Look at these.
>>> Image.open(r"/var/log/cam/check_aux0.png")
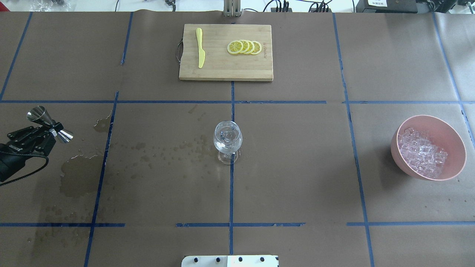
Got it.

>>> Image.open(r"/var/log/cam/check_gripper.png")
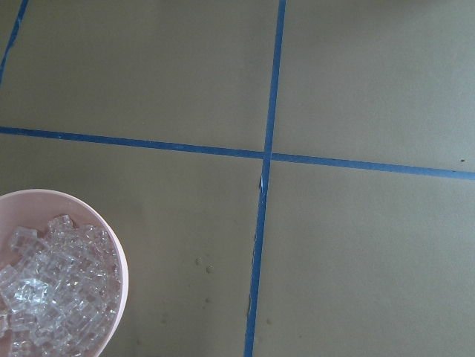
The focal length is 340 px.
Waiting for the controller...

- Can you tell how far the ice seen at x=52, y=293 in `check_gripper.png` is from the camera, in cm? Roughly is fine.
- ~37 centimeters.
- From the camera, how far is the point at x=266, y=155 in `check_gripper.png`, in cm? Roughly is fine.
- ~47 centimeters.
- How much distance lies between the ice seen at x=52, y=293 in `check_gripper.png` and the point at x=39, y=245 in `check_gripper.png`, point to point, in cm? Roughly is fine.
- ~6 centimeters.
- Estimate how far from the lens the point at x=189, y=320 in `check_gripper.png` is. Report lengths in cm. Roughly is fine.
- ~42 centimeters.
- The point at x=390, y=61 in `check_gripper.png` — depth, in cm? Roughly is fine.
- ~50 centimeters.
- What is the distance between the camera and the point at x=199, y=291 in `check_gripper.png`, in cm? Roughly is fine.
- ~42 centimeters.
